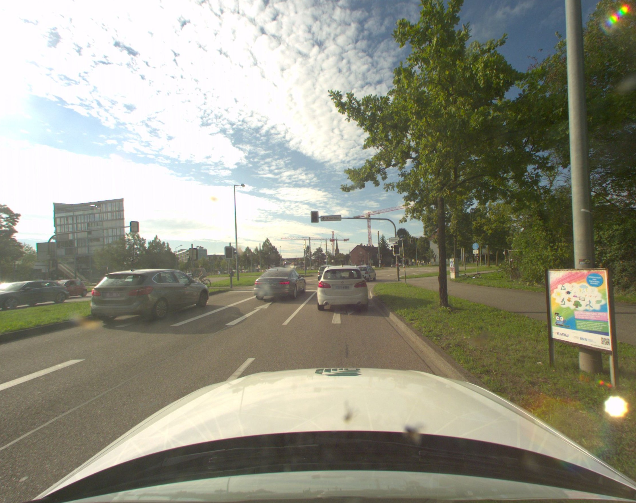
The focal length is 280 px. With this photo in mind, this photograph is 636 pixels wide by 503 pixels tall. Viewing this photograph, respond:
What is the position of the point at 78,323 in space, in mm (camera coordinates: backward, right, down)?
(-8261, -6825, 2051)

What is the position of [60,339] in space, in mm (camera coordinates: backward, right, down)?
(-6502, -5754, 1964)

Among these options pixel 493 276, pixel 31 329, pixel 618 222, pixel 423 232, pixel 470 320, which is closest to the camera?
pixel 470 320

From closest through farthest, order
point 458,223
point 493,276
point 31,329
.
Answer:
1. point 31,329
2. point 493,276
3. point 458,223

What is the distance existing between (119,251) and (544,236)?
82.9 meters

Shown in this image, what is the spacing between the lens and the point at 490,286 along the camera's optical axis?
13.1 m

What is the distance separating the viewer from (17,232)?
177ft

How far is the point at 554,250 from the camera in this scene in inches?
376

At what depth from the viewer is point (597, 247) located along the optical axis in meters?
8.14

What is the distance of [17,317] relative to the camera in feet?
29.8

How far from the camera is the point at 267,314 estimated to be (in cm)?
898

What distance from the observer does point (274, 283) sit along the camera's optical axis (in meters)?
12.3

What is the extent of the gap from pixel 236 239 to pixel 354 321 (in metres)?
22.1

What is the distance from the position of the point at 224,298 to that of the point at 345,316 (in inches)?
329

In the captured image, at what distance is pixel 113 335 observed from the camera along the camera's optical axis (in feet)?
22.2

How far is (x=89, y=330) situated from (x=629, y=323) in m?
12.2

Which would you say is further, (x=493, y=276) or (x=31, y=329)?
(x=493, y=276)

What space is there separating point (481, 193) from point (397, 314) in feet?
14.9

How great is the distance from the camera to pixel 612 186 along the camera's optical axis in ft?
24.4

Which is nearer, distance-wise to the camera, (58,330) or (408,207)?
(58,330)

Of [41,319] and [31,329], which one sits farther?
[41,319]

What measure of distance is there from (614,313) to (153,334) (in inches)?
415

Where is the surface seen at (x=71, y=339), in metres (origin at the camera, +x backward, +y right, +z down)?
(-6.53, -5.57, 1.98)
